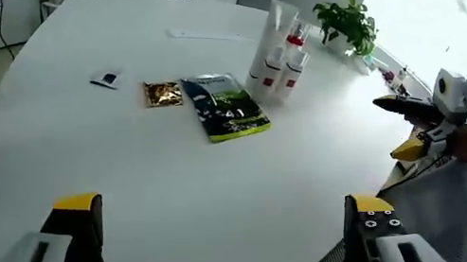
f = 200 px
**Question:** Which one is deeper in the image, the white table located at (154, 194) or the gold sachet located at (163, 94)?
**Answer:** the gold sachet

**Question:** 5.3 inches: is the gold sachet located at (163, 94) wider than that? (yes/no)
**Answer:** no

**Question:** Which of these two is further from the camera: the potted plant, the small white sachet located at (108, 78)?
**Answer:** the potted plant

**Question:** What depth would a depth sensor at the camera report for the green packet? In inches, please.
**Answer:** 13.3 inches

